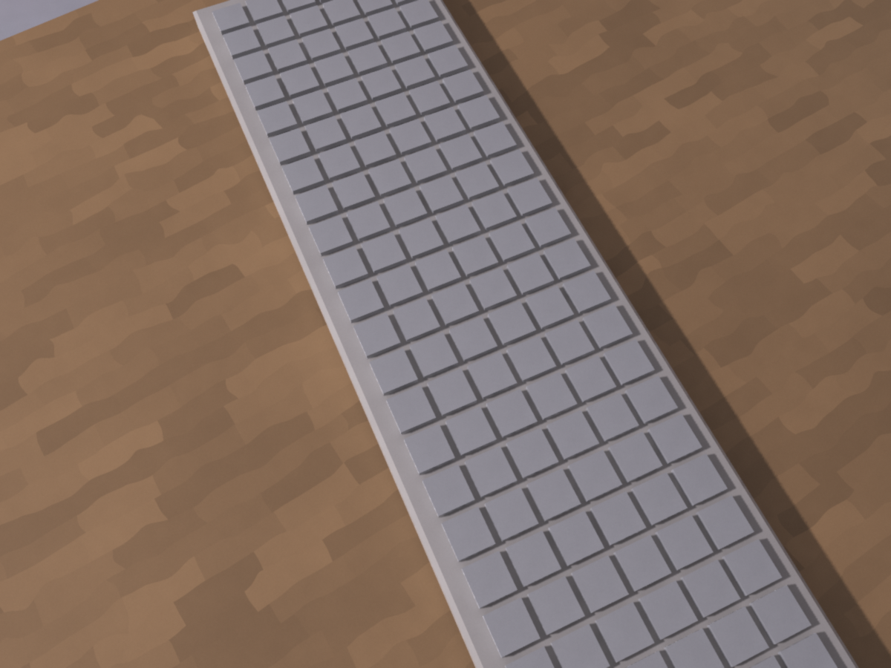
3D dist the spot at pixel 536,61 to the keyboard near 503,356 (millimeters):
189
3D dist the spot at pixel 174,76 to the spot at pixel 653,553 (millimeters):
346
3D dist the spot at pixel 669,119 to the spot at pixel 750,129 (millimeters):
43
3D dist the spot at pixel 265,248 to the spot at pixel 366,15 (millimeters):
147
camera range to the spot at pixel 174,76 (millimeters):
430
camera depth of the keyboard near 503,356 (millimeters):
341
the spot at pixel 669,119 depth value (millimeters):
419
